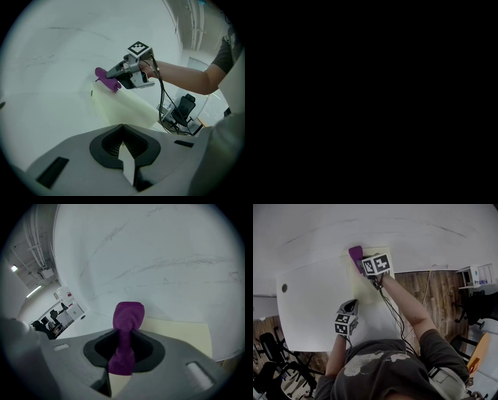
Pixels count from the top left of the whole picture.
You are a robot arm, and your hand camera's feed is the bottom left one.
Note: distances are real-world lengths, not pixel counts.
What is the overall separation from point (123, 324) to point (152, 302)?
93mm

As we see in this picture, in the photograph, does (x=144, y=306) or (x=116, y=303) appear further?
(x=116, y=303)

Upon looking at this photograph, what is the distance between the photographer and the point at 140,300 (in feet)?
0.53

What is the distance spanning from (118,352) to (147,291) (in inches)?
5.87

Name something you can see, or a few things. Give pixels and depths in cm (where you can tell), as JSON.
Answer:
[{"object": "board", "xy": [180, 334]}, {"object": "cloth", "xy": [128, 317], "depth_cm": 11.5}]

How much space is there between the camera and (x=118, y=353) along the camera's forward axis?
0.10 metres

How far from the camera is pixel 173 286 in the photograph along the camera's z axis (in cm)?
9.2

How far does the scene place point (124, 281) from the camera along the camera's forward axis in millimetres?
153

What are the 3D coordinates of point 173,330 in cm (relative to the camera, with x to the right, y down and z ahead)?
(13.0, 7.5, 10.9)

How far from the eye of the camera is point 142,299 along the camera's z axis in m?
0.15

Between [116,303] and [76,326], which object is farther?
[76,326]

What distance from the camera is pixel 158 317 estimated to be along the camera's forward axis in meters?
0.15

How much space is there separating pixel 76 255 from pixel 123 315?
0.37 m

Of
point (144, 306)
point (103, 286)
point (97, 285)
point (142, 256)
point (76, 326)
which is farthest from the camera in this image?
point (76, 326)

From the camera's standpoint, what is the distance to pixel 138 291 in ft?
0.48

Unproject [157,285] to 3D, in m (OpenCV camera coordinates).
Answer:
(0.075, -0.034, 0.110)

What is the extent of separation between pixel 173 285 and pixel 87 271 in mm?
307

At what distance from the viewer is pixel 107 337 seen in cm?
7.5
